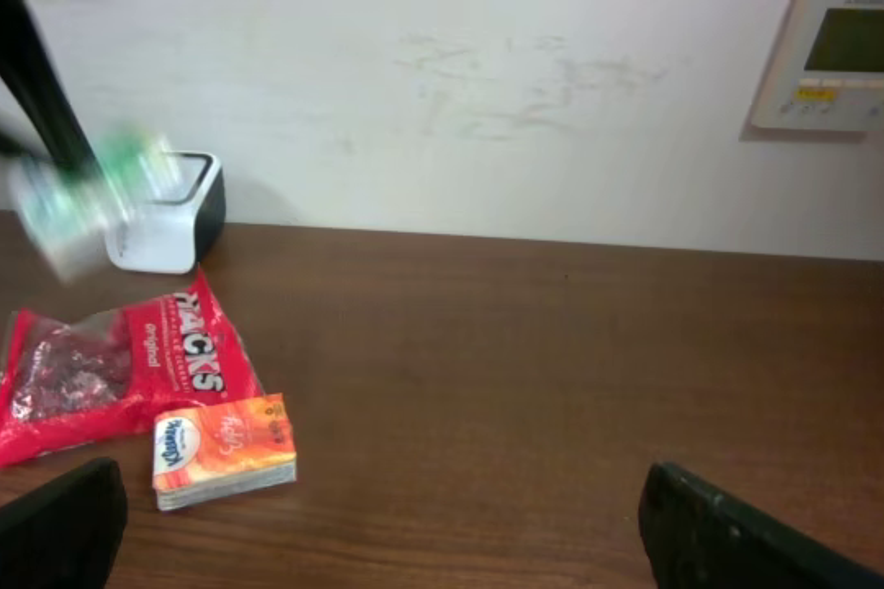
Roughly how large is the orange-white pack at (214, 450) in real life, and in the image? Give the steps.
Real size ≈ 7.3 cm
Endpoints: (154, 464), (291, 433)
Size in the image = √((291 − 154)² + (464 − 433)²) = 140 px
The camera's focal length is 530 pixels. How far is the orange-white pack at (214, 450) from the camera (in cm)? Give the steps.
Depth = focal length × real size ÷ size in the image = 530 × 7.3 ÷ 140 = 27.6 cm
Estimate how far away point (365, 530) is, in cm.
28.3
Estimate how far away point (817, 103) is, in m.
0.54
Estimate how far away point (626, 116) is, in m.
0.56
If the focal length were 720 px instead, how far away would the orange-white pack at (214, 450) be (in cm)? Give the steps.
Depth = focal length × real size ÷ size in the image = 720 × 7.3 ÷ 140 = 37.5 cm
